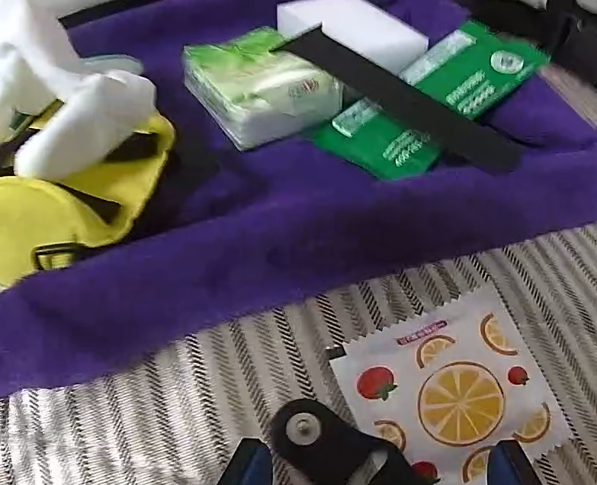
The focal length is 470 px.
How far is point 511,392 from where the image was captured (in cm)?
13.5

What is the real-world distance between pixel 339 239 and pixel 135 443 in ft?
0.307

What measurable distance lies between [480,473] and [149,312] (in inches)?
4.53

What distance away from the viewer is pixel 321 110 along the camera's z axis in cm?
21.3

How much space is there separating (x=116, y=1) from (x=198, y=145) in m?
0.149

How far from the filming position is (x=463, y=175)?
0.153 metres

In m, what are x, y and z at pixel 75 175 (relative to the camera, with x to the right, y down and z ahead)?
(-0.085, -0.028, 0.163)

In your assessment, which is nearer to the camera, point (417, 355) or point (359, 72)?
point (417, 355)

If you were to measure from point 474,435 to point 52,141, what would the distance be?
167 millimetres

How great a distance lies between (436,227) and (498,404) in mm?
65

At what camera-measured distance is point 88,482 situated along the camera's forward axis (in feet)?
0.411

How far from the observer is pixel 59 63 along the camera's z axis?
152mm

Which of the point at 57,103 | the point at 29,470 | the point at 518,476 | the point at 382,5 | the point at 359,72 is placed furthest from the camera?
the point at 382,5

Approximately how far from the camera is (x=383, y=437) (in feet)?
0.436

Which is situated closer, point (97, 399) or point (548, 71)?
point (97, 399)

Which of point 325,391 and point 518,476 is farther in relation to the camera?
point 325,391

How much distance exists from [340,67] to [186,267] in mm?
123

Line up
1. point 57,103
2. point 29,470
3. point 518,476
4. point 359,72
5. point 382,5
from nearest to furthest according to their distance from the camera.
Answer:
point 518,476 → point 29,470 → point 57,103 → point 359,72 → point 382,5

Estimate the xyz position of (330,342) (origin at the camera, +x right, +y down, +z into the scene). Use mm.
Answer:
(11, 33, 155)

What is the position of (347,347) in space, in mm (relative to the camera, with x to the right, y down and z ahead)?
(16, 35, 153)

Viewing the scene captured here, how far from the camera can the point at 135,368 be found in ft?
0.491

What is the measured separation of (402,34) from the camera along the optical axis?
228 mm

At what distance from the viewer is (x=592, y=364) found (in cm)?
14.6
